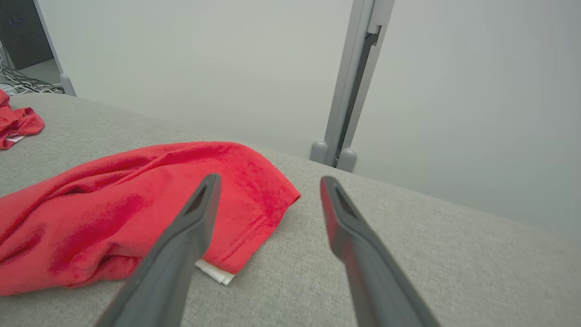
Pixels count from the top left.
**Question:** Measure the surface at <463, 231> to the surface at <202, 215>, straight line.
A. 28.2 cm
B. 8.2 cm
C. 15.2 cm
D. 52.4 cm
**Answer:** A.

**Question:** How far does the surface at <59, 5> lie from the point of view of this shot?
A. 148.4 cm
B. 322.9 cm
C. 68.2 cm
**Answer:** C.

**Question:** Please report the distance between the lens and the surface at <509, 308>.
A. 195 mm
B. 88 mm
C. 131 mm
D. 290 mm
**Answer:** A.

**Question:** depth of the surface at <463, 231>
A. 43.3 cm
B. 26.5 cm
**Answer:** B.

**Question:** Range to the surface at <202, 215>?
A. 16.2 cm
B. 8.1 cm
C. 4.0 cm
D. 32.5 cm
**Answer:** B.

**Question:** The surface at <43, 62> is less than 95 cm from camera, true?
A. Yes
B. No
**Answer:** B.

